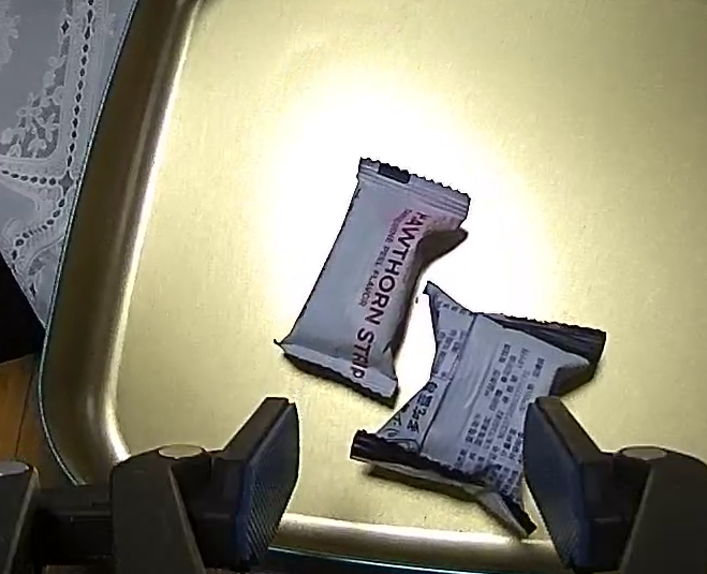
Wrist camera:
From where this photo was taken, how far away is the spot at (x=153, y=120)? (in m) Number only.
0.255

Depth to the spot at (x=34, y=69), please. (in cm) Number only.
32.1

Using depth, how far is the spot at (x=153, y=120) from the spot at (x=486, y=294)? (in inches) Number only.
4.8

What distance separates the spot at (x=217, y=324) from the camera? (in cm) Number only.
23.7

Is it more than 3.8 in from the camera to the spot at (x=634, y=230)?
yep

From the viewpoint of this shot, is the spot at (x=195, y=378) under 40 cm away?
yep

